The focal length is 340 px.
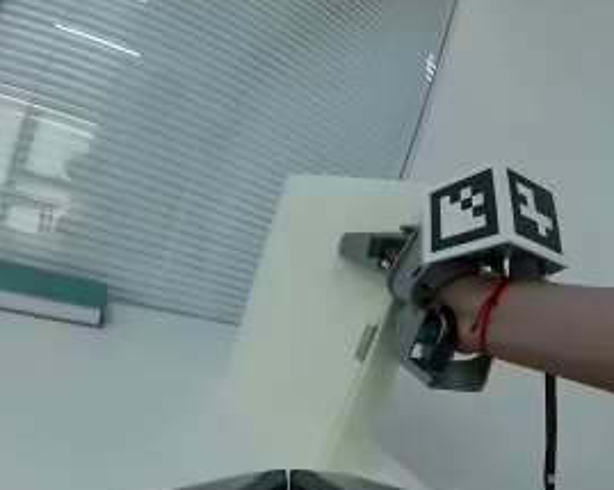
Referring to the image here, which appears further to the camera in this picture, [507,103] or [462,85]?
[462,85]

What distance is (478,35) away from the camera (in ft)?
3.342

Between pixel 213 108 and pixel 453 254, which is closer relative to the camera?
pixel 453 254

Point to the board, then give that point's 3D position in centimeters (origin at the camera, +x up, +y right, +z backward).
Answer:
(309, 327), at (-9.3, 0.3, -38.2)

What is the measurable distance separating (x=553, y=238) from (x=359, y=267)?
0.604 feet

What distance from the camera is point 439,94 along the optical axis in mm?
1069

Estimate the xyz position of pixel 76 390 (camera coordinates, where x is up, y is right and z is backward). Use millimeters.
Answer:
(-168, -278, -339)

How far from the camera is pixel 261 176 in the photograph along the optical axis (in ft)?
2.748

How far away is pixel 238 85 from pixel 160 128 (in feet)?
0.676

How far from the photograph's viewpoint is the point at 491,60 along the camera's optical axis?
3.200 feet

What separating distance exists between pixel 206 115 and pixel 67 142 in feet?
0.988

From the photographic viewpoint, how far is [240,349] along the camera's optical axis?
468mm

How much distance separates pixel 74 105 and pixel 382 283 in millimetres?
694

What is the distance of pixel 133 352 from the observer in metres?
0.493

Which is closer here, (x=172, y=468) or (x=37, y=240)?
(x=172, y=468)

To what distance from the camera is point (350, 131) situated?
3.097 feet

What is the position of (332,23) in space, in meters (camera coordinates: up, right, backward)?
(0.593, 0.069, -0.866)

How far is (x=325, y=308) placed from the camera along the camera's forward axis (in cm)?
37.2
